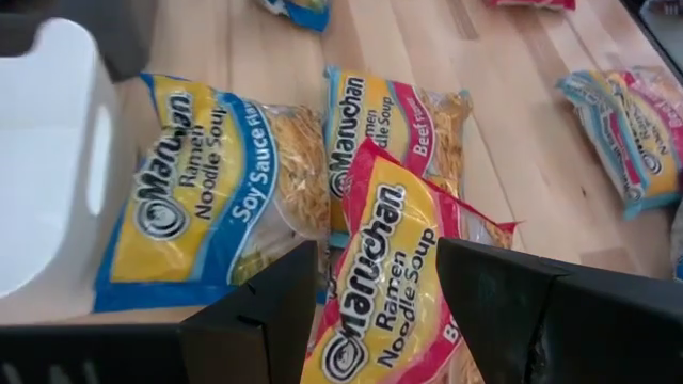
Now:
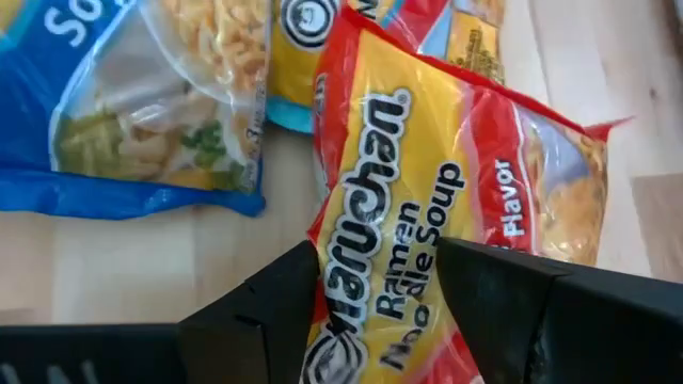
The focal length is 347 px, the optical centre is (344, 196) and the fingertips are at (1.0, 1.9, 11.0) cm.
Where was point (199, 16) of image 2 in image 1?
[297, 197]
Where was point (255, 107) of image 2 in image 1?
[326, 237]
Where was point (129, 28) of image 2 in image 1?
[268, 209]
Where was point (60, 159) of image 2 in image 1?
[232, 278]
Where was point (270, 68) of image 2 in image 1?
[330, 214]
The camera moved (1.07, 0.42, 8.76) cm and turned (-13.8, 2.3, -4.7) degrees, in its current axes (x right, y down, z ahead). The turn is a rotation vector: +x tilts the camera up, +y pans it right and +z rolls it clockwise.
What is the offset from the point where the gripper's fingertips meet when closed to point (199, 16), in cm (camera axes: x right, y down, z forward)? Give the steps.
Same point in image 1: (297, 197)
Lens distortion: small
Without the rotation = (297, 197) rotated by (13.8, -2.3, 4.7) degrees = (285, 107)
Parallax in y = 107 − 16 = 91 px
Pixels from centre = 107 − 196 = -89 px
Depth = (focal length × move down − pixels from centre × move ahead) / parallax = (347 × 0.42 − (-89) × 8.76) / 91 = (145.74 − (-779.64)) / 91 = 925.38 / 91 = 10.2 cm
Right of the camera = (x − centre x) × depth / focal length = (199 − 344) × 10.2 / 347 = -4.3 cm
Down from the camera = (y − centre y) × depth / focal length = (16 − 196) × 10.2 / 347 = -5.3 cm
Offset = (right, down, depth) − fingertips = (-4.3, -5.3, 10.2) − (1.0, 1.9, 11.0) = (-5.3, -7.2, -0.8) cm
Would closing now pinch that exact spot? no
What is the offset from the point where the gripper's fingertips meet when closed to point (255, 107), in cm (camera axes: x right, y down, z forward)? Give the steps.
Same point in image 1: (326, 237)
Lens distortion: small
Without the rotation = (326, 237) rotated by (13.8, -2.3, 4.7) degrees = (312, 151)
Parallax in x = 312 − 255 = 57 px
Pixels from centre = 312 − 344 = -32 px
Depth = (focal length × move right − pixels from centre × move ahead) / parallax = (347 × 1.07 − (-32) × 8.76) / 57 = (371.29 − (-280.32)) / 57 = 651.61 / 57 = 11.4 cm
Right of the camera = (x − centre x) × depth / focal length = (255 − 344) × 11.4 / 347 = -2.9 cm
Down from the camera = (y − centre y) × depth / focal length = (107 − 196) × 11.4 / 347 = -2.9 cm
Offset = (right, down, depth) − fingertips = (-2.9, -2.9, 11.4) − (1.0, 1.9, 11.0) = (-3.9, -4.8, 0.4) cm
Would closing now pinch that exact spot? no
